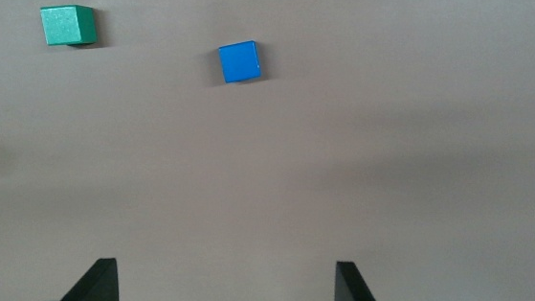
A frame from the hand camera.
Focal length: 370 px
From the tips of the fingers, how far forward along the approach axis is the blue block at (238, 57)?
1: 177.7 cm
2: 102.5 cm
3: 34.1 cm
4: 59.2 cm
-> 3
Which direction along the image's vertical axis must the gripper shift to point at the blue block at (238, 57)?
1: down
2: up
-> 2
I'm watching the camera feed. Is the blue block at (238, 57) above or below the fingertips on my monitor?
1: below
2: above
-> 2
